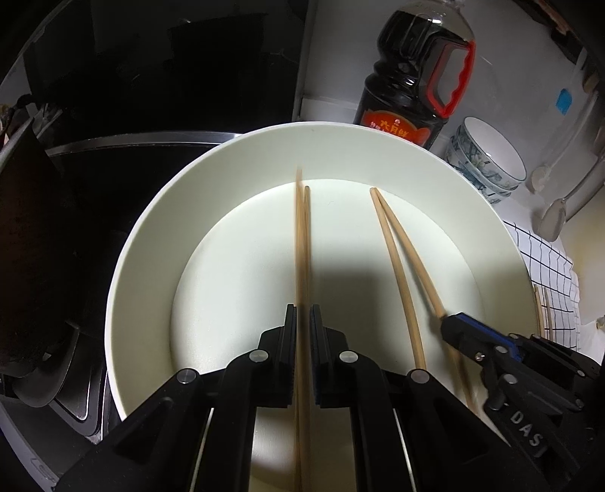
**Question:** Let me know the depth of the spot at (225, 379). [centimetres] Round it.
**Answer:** 7 centimeters

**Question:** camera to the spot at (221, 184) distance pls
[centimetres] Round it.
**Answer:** 16 centimeters

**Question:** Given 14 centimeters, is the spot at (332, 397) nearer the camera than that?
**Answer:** yes

